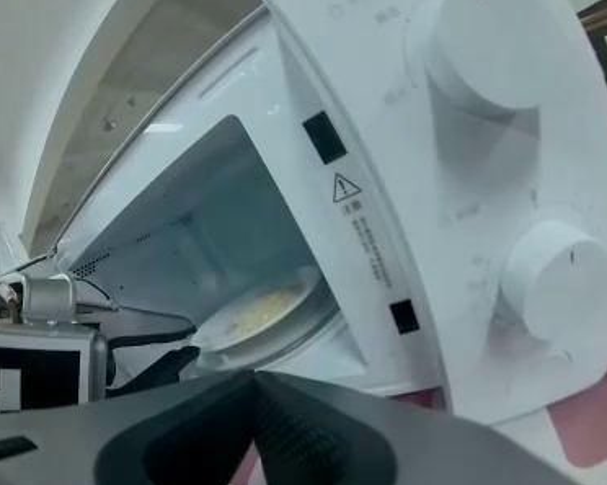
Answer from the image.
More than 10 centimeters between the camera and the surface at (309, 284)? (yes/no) yes
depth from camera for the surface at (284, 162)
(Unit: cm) 11.4 centimeters
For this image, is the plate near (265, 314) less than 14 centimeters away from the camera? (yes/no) no
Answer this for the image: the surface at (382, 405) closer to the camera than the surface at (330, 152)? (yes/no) yes
